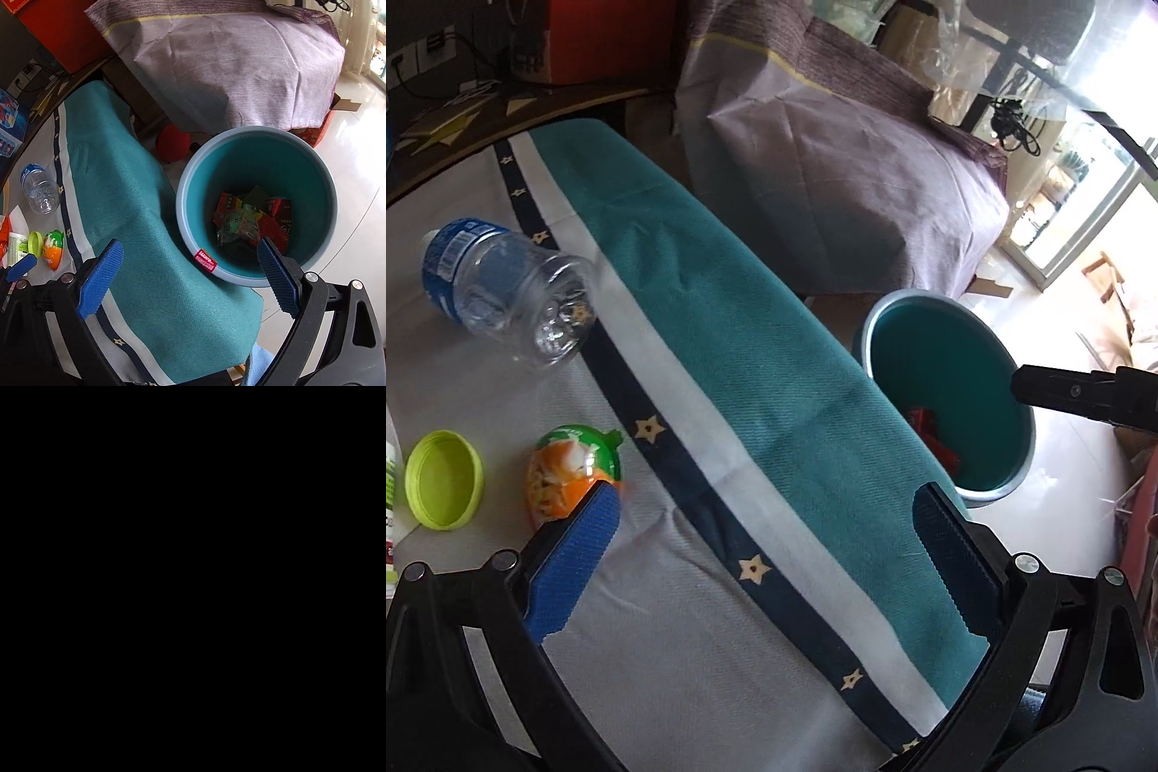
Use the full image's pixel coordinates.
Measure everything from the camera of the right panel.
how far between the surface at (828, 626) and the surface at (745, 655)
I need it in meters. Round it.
0.05
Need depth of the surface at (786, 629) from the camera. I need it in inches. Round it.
6
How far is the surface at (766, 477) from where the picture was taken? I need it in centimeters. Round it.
19
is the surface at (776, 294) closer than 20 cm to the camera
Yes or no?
No.
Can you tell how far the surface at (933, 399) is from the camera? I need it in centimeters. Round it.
48
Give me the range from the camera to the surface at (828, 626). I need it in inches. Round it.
6
